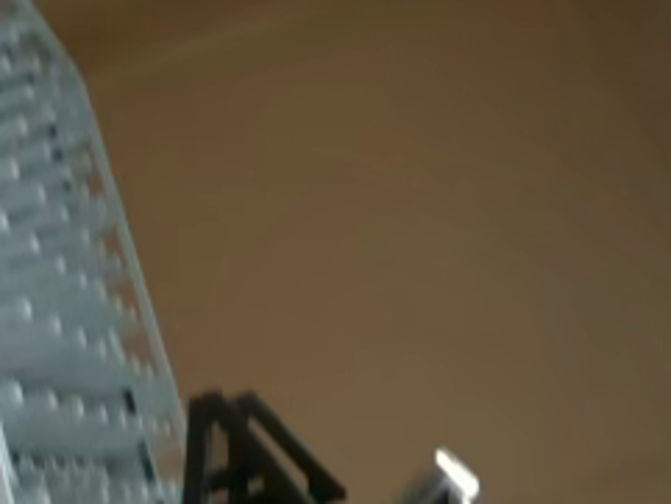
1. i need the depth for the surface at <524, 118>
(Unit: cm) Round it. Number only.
102
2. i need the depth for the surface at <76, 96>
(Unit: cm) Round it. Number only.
87
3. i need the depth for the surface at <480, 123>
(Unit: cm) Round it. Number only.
102
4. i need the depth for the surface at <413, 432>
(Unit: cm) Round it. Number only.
95
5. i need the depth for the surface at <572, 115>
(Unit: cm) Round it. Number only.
103
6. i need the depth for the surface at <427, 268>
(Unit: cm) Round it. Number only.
98
